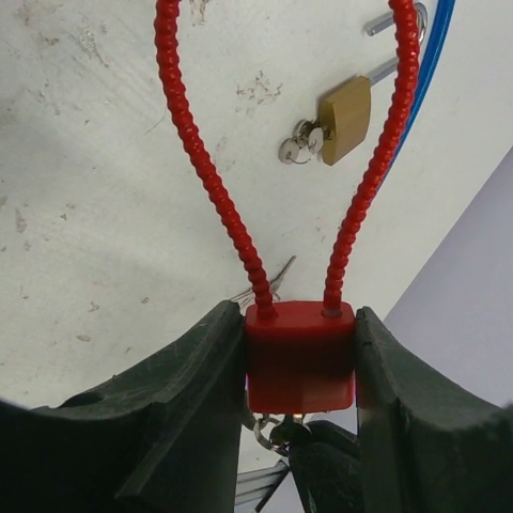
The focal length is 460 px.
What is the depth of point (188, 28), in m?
0.233
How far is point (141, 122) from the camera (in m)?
0.243
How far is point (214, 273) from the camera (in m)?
0.358
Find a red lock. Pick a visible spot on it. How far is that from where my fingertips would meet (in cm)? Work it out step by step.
Where the fingertips would meet: pixel (298, 314), depth ≈ 14.9 cm
Red lock: pixel (299, 342), depth ≈ 13.2 cm
Forward = object depth - fingertip depth = 13.2 - 14.9 = -1.7 cm
Right of the fingertips ≈ 0.1 cm
Down from the fingertips ≈ 0.6 cm
Straight-line distance = √(forward² + right² + down²) = √((-1.7)² + 0.1² + 0.6²) = 1.8 cm
